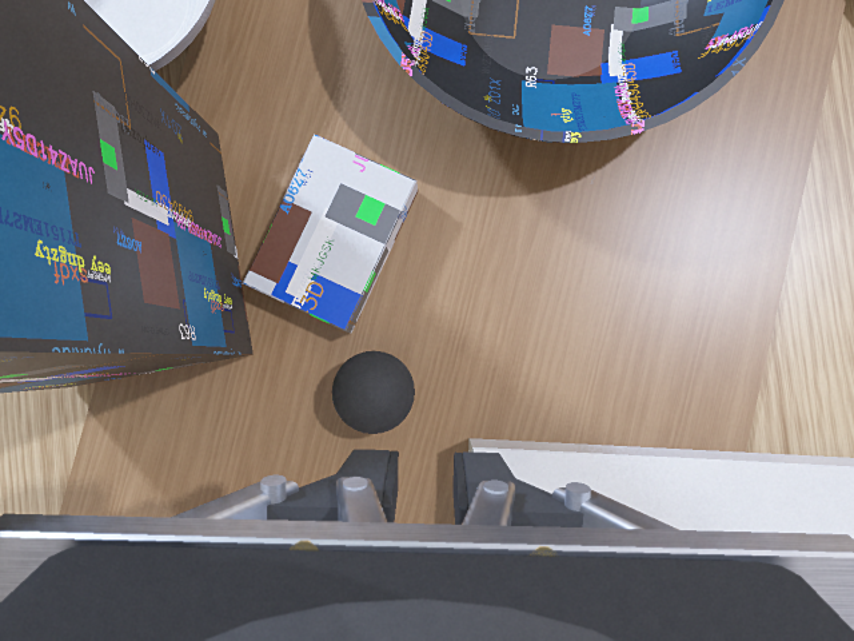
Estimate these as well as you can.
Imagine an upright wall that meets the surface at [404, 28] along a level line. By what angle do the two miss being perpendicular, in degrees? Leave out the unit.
50
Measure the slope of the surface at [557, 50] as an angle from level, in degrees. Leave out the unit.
0
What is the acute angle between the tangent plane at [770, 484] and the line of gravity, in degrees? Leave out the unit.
90
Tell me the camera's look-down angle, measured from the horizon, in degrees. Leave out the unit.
86
